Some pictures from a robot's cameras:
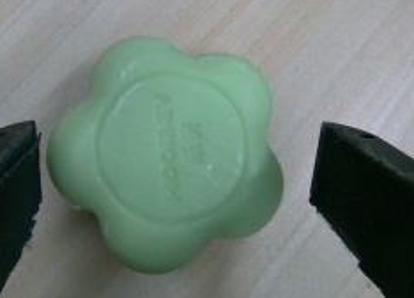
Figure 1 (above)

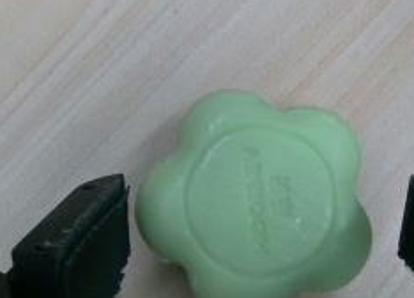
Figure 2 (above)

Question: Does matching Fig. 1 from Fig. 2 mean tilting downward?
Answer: yes

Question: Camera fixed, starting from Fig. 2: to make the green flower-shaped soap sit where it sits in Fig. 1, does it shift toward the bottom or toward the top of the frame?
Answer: toward the top

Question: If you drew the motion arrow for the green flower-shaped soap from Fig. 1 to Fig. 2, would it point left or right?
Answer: right

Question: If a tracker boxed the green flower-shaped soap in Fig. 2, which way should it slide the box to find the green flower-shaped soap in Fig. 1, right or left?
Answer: left

